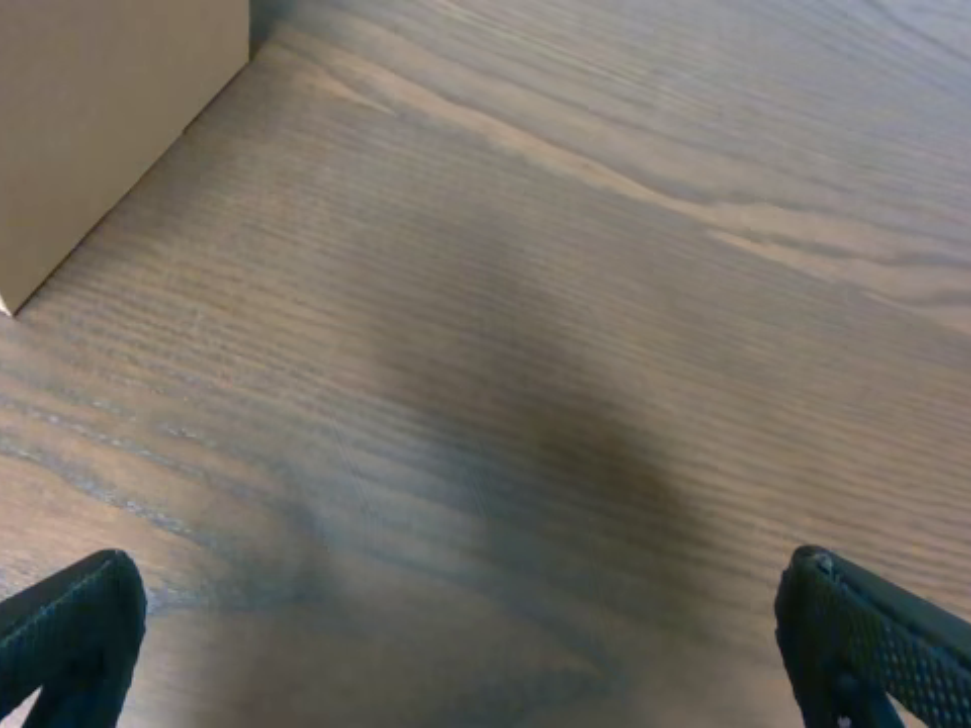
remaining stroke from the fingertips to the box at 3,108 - 8.9 cm
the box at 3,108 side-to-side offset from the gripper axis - Left 10.5 cm
